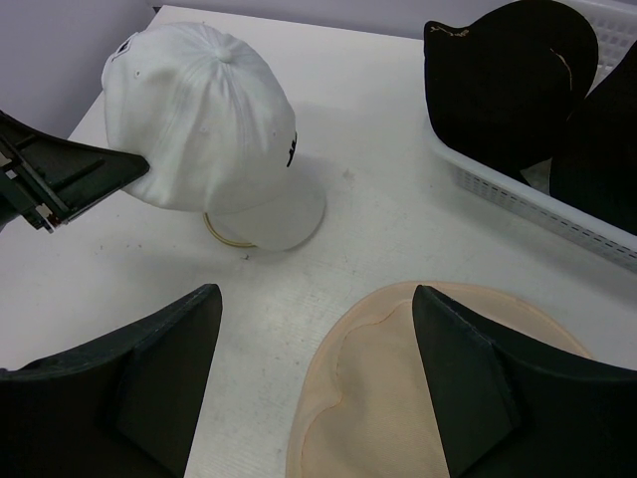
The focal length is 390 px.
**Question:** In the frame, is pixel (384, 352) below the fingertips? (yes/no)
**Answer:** Yes.

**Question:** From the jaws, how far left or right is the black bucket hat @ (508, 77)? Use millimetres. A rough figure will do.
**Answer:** The side offset from the fingertips to the black bucket hat @ (508, 77) works out to 179 mm right.

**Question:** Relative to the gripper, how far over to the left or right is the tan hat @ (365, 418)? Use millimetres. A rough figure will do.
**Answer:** The lateral move that lines the hand up with the tan hat @ (365, 418) is 26 mm right.

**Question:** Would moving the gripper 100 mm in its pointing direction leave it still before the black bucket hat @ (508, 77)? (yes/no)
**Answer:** yes

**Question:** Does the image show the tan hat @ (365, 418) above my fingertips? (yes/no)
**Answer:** No.

